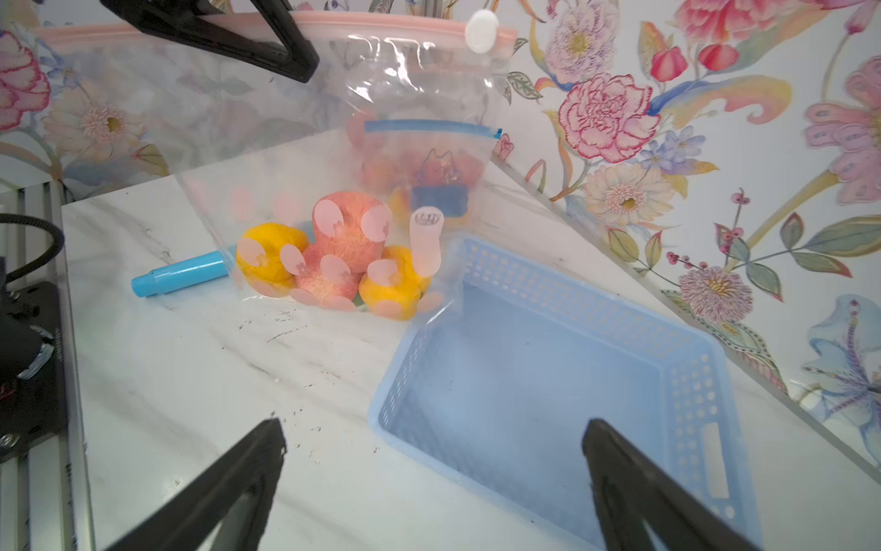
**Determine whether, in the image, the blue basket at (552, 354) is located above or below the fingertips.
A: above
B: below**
A

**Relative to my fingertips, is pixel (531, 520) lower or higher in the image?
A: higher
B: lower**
B

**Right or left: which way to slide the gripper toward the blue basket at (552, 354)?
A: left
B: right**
B

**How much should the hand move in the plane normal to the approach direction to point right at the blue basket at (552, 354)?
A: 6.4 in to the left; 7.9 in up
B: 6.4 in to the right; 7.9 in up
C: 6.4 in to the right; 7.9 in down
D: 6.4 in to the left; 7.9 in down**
C

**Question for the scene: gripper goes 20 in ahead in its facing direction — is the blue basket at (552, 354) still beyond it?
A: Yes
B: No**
B

